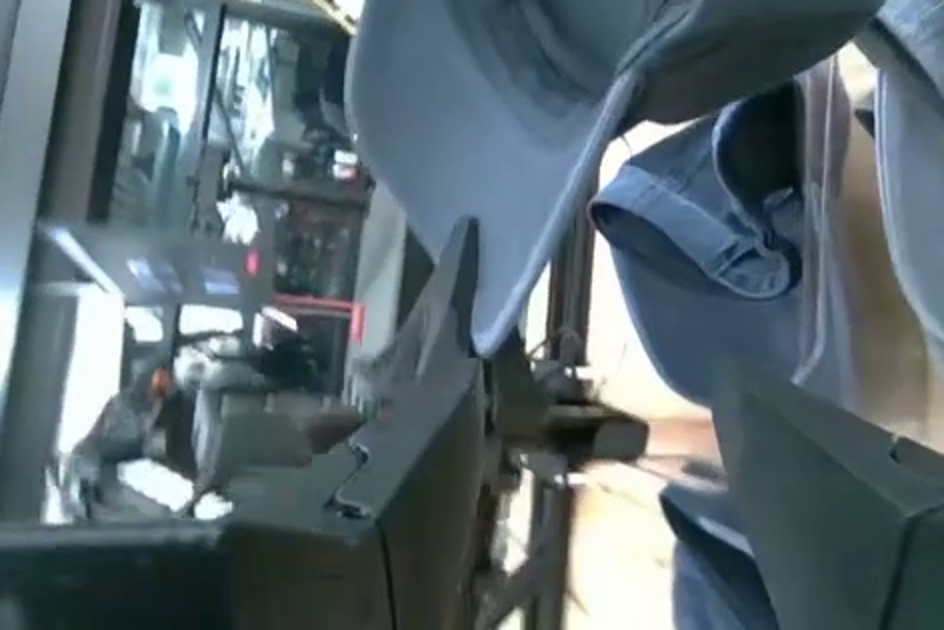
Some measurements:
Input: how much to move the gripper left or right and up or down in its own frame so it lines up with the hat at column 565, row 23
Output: 0.4 cm to the left; 5.8 cm up.
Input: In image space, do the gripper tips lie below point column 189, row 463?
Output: No.
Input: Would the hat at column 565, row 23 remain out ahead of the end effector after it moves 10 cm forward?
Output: Yes.
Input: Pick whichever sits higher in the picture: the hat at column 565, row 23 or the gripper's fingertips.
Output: The hat at column 565, row 23.
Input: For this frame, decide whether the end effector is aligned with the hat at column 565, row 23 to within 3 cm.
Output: No.
